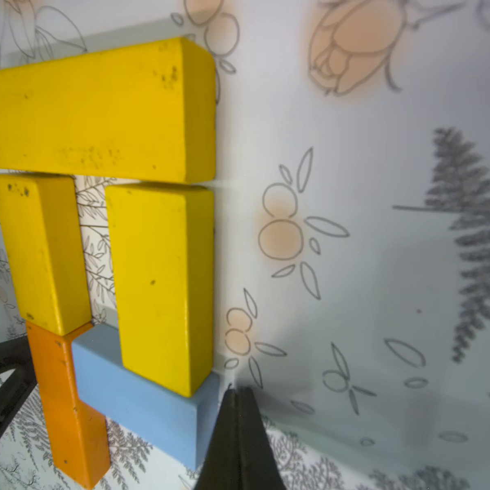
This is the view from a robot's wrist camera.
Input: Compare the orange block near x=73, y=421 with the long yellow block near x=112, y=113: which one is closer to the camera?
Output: the long yellow block
